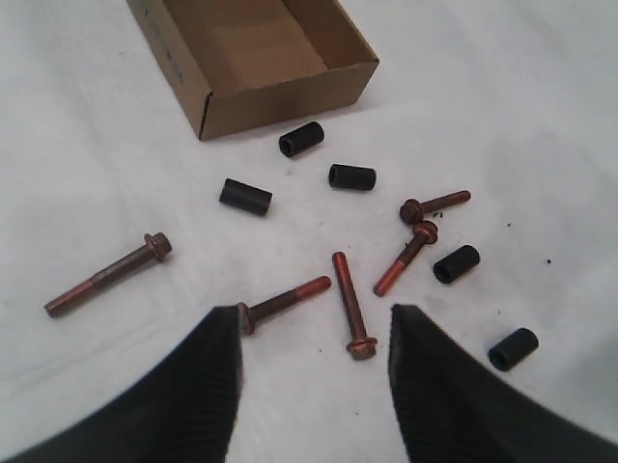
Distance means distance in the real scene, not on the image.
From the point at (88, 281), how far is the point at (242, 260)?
~9.2 centimeters
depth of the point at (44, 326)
~26.2 centimeters
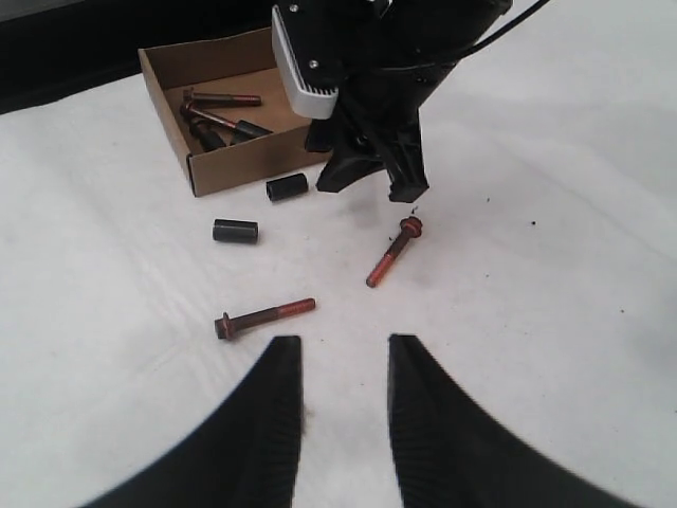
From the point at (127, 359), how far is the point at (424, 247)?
~24.2 centimeters
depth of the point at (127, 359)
~35.6 centimeters
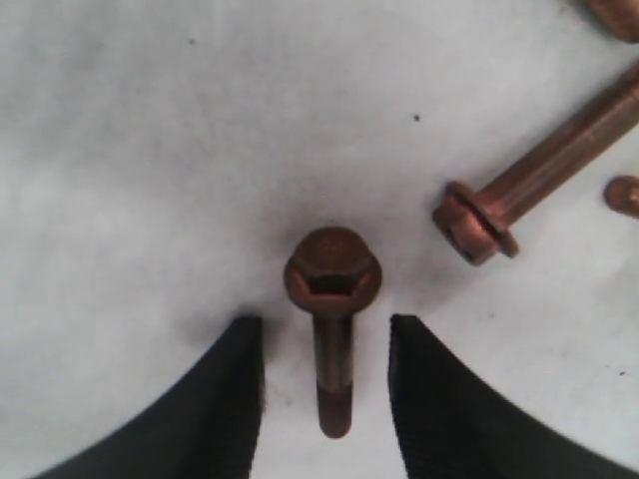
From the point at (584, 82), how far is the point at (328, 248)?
~6.4 centimeters
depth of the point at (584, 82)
~10.4 centimeters
